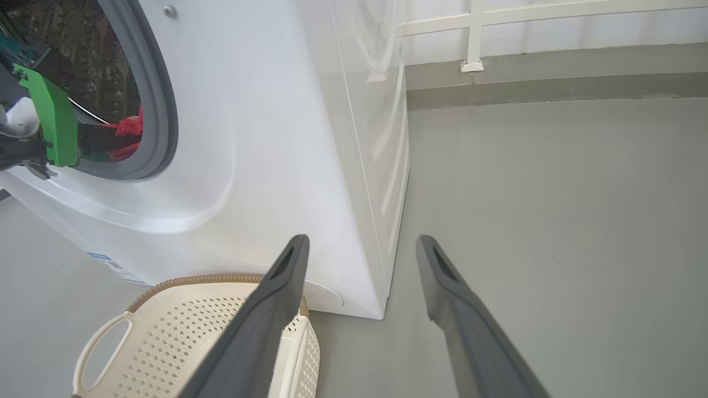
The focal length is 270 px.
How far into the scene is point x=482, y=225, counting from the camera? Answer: 50.5 cm
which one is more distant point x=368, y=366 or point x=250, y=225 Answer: point x=368, y=366
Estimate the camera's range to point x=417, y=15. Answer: 81.9 cm
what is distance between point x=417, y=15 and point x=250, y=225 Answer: 84.7 cm
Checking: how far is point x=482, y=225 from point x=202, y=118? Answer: 47.8 cm
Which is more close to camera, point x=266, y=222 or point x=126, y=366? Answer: point x=266, y=222
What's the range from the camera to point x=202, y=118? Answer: 22.6 cm
